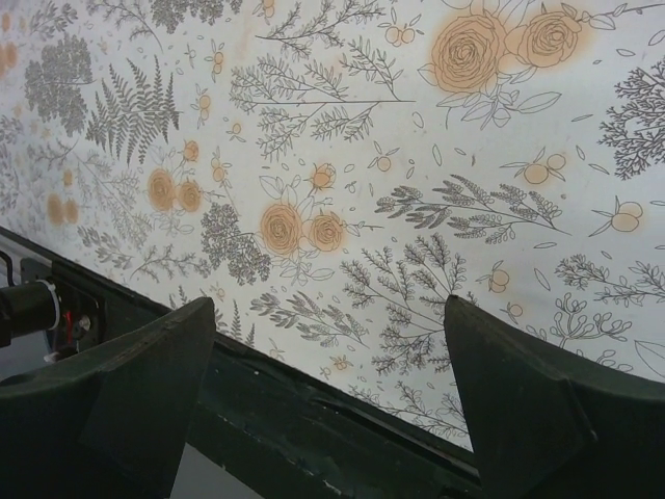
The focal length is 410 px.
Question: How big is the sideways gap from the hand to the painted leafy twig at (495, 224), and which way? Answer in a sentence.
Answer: Relative to the jaws, the side-to-side position of the painted leafy twig at (495, 224) is 9.3 cm right.

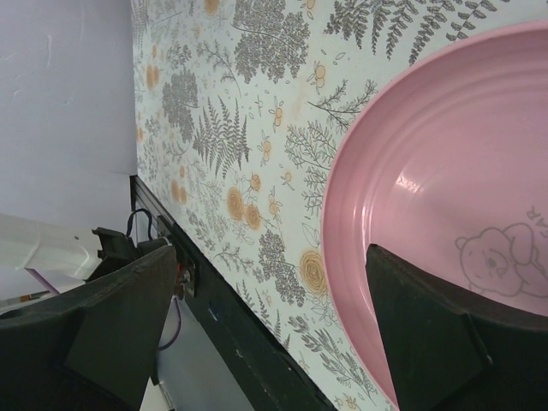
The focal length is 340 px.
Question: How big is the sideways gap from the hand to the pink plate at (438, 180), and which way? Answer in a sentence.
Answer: Relative to the jaws, the side-to-side position of the pink plate at (438, 180) is 8.8 cm right.

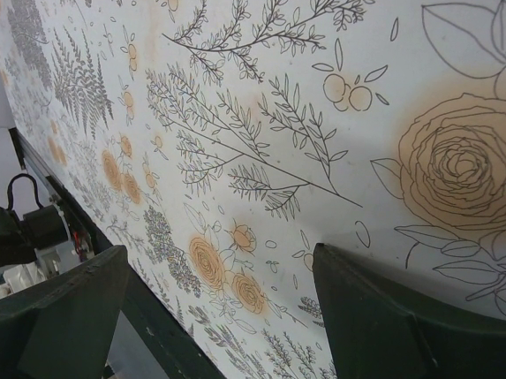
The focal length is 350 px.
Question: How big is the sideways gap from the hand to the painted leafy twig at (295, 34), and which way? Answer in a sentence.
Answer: Relative to the jaws, the side-to-side position of the painted leafy twig at (295, 34) is 2.7 cm right.

